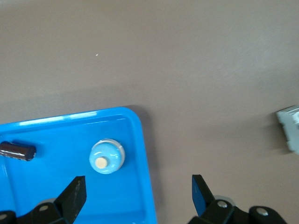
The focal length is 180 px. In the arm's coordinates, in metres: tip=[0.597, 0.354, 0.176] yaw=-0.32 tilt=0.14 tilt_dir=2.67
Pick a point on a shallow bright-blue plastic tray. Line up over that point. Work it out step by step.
Shallow bright-blue plastic tray: pixel (133, 161)
Where the gripper would land: (156, 135)
Offset right in the picture: about -0.045 m
Offset up in the picture: about -0.051 m
Picture right, in the arm's axes = (cos(yaw), sin(yaw)) = (cos(-0.32), sin(-0.32)) = (0.949, -0.315)
Picture up, in the arm's axes = (-sin(yaw), cos(yaw)) = (0.315, 0.949)
Move = offset right * picture right + offset up * picture up = -0.045 * (0.949, -0.315) + (-0.051) * (0.315, 0.949) = (-0.059, -0.034) m
Target = tip + move = (0.597, 0.354) + (-0.059, -0.034) = (0.538, 0.320) m
Distance to move = sqrt((-0.059)^2 + (-0.034)^2) = 0.068 m
Lined up to begin with (within 0.02 m)? 0.068 >= 0.02, so no
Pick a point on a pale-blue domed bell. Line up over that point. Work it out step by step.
Pale-blue domed bell: pixel (107, 156)
Where the gripper would land: (156, 135)
Offset right in the picture: about -0.084 m
Offset up in the picture: about -0.031 m
Picture right, in the arm's axes = (cos(yaw), sin(yaw)) = (cos(-0.32), sin(-0.32)) = (0.949, -0.315)
Picture up, in the arm's axes = (-sin(yaw), cos(yaw)) = (0.315, 0.949)
Move = offset right * picture right + offset up * picture up = -0.084 * (0.949, -0.315) + (-0.031) * (0.315, 0.949) = (-0.089, -0.003) m
Target = tip + move = (0.597, 0.354) + (-0.089, -0.003) = (0.508, 0.351) m
Distance to move = sqrt((-0.089)^2 + (-0.003)^2) = 0.089 m
Lined up to begin with (within 0.02 m)? 0.089 >= 0.02, so no
